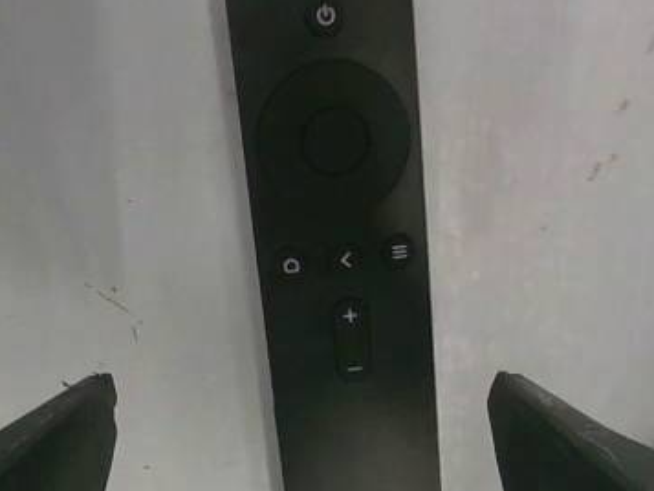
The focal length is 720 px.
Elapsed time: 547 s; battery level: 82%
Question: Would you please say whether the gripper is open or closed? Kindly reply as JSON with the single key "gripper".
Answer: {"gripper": "open"}

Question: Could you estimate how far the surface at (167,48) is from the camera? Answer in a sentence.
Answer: The estimated depth of the surface at (167,48) from the camera is 6.2 inches.

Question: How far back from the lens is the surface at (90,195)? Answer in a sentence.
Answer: Seen from the camera, the surface at (90,195) lies at a depth of 6.3 inches.

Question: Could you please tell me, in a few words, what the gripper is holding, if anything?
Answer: Nothing at the moment.

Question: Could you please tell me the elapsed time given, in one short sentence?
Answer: The elapsed time is 547 s.

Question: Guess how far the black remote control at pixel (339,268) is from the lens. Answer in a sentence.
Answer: The picture puts the black remote control at pixel (339,268) at a depth of 6.2 inches.

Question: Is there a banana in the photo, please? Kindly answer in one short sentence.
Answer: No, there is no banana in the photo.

